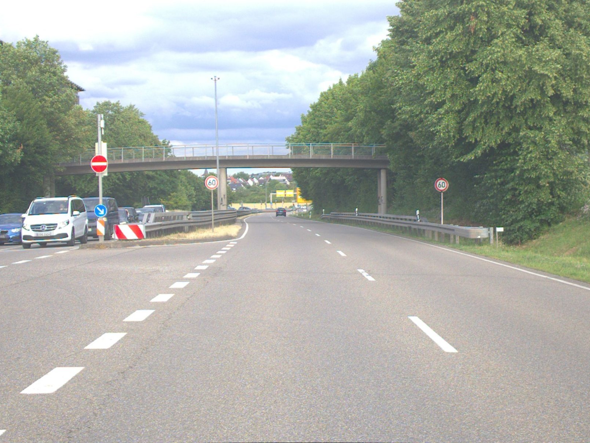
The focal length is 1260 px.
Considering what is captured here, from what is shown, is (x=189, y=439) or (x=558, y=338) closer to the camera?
(x=189, y=439)

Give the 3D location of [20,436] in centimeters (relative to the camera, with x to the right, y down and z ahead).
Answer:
(-178, 138, 820)

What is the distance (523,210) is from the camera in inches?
1909

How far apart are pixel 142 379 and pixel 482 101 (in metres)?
38.2

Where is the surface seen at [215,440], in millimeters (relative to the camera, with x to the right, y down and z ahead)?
(-508, 1380, 8043)

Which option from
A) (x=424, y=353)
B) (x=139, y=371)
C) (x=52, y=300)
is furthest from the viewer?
(x=52, y=300)

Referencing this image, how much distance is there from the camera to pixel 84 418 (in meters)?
8.96

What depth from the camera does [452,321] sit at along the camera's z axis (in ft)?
53.5

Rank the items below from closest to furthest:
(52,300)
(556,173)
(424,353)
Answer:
(424,353)
(52,300)
(556,173)

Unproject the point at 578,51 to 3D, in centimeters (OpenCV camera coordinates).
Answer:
(1080, -643, 4815)

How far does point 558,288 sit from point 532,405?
13.3m

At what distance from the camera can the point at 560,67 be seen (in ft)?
147

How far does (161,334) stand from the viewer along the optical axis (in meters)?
14.6

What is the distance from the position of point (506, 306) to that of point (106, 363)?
8.28 meters

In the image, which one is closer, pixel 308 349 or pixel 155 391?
pixel 155 391

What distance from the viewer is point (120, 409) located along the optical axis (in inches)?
365

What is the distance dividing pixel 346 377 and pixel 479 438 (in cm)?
288

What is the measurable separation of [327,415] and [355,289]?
12.9 metres

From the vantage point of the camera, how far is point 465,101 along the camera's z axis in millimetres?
47390

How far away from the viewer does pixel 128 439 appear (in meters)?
8.08

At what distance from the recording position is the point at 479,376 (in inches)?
440

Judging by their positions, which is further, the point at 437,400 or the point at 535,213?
the point at 535,213

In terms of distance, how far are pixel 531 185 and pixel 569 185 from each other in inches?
55.5
